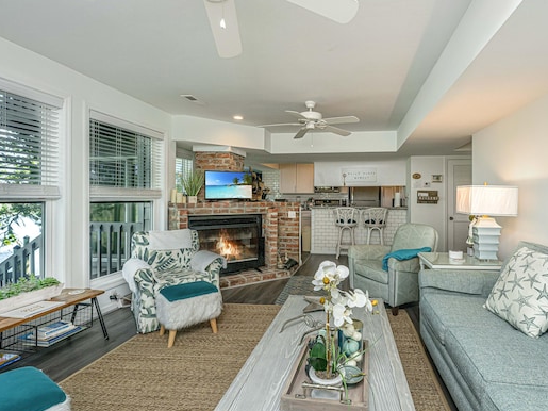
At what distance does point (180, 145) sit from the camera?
499 cm

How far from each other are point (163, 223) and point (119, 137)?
1.22 m

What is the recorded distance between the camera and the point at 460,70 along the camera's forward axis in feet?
6.23

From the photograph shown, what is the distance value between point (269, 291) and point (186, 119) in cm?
265

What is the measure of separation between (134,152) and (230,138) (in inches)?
55.4

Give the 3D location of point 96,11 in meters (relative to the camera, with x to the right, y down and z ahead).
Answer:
(-1.10, -1.22, 2.03)

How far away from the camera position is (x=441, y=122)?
3.13 meters

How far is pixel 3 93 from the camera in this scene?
2563mm

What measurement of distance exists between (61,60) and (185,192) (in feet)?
7.12

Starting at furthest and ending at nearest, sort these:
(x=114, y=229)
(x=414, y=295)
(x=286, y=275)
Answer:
(x=286, y=275) > (x=114, y=229) > (x=414, y=295)

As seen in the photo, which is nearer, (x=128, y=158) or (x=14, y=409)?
(x=14, y=409)

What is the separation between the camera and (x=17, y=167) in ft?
8.72

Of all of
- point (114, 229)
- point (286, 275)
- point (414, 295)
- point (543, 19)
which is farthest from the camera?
point (286, 275)

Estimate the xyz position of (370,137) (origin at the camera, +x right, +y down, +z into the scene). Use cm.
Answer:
(165, -115, 518)

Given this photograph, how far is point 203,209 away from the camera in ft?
14.5

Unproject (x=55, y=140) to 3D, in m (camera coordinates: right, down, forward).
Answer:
(-1.94, -0.59, 2.95)

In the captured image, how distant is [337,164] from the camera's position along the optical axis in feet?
22.3

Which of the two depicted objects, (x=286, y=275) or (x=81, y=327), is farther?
(x=286, y=275)

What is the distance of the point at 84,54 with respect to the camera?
8.80ft

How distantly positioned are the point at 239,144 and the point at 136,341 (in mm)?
3095

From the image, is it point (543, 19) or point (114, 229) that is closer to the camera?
point (543, 19)

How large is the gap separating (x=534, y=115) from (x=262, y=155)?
13.9 feet

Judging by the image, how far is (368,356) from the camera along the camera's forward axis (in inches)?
59.1
